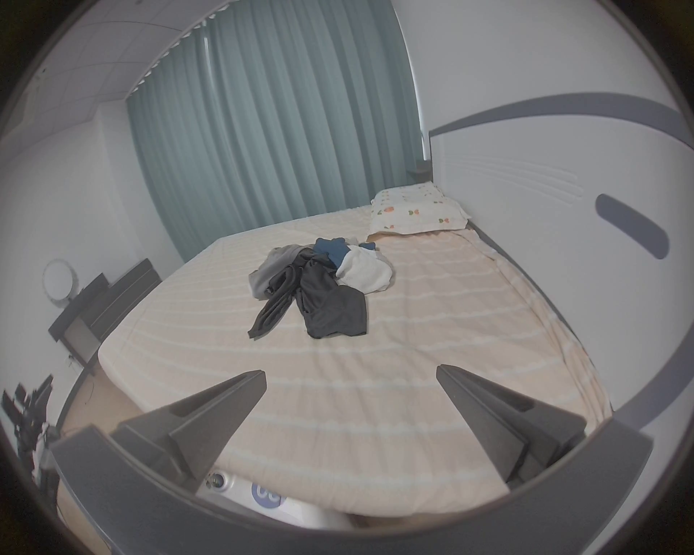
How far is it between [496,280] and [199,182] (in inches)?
101.30

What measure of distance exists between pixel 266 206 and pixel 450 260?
5.735 ft

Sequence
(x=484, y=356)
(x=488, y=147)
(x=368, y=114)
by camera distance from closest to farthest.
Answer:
(x=484, y=356) < (x=488, y=147) < (x=368, y=114)

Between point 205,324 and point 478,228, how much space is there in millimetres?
1063

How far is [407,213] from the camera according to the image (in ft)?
2.42

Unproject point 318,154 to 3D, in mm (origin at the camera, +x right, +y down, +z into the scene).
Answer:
(-236, -1037, 1400)

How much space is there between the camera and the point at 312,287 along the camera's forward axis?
0.53 m

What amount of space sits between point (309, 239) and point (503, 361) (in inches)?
36.37

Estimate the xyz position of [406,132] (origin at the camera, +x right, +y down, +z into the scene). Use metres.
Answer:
(0.487, -1.178, 1.248)

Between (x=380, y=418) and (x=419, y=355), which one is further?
(x=419, y=355)

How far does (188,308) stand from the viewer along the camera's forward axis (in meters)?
0.65

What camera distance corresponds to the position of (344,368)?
340 millimetres

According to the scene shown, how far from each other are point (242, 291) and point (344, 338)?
486 mm

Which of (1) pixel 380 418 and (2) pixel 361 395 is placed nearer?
(1) pixel 380 418

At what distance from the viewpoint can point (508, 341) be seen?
0.945 ft

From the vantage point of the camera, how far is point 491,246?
537 mm

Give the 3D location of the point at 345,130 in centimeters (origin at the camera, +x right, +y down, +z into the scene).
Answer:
(-1.0, -118.4, 126.6)

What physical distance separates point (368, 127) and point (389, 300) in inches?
58.35

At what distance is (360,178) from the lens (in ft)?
4.89

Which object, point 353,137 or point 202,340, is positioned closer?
point 202,340

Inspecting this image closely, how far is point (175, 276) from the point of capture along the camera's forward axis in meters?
1.08

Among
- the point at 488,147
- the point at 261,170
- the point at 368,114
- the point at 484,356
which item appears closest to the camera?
the point at 484,356

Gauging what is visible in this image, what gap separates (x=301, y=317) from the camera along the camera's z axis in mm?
489
